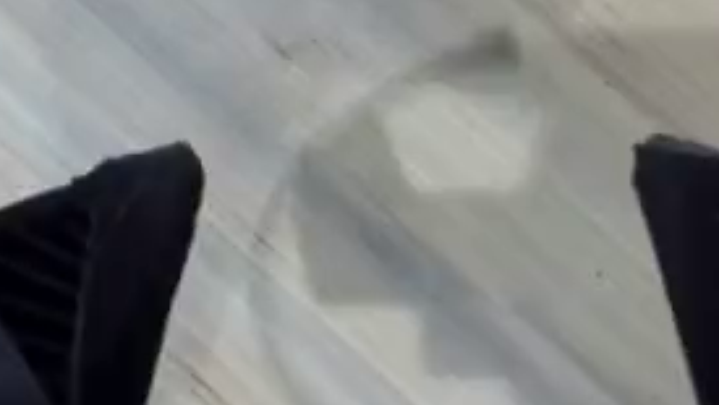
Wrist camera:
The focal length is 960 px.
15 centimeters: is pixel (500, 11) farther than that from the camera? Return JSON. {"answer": true}
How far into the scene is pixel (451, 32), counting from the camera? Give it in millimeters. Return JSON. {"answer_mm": 360}
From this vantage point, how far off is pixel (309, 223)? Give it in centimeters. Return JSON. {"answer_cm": 38.3}
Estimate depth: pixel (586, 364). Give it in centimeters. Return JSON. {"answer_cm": 37.7}
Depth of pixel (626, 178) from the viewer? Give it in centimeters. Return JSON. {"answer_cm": 36.1}
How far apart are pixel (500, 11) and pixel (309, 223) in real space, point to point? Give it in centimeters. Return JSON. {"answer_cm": 11.2}
